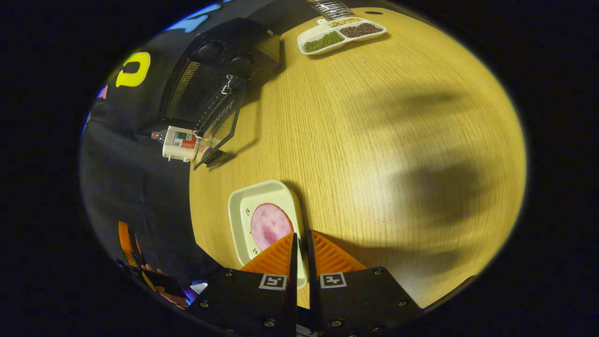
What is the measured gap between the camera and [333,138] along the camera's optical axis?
0.142m

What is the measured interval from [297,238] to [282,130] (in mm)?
147

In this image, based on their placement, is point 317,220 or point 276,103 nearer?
point 317,220

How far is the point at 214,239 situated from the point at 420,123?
48.5 cm

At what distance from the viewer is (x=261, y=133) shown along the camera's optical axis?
0.219m

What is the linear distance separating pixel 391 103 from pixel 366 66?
0.069 m

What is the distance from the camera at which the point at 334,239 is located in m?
0.128

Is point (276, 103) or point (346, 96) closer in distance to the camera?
point (346, 96)

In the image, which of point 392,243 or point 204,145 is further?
point 204,145

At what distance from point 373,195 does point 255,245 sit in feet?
0.586

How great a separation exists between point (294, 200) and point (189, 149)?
0.565 meters

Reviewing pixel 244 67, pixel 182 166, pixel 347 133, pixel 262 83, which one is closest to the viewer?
pixel 347 133

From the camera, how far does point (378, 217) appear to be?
10.6 centimetres

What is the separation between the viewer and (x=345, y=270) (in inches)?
2.92

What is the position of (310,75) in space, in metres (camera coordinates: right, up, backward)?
(0.012, 0.155, -0.171)

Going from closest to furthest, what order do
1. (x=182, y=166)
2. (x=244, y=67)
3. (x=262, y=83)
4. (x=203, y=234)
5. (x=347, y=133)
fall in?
(x=347, y=133)
(x=244, y=67)
(x=262, y=83)
(x=203, y=234)
(x=182, y=166)

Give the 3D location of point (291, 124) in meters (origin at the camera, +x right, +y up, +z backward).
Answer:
(-0.013, 0.068, -0.181)

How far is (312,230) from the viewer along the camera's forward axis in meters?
0.140

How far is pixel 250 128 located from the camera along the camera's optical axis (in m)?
0.244

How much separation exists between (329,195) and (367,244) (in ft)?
0.206

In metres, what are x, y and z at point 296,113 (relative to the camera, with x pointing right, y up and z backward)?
(-0.006, 0.084, -0.177)

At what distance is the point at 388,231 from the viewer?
98 mm

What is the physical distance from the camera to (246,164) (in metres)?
0.234
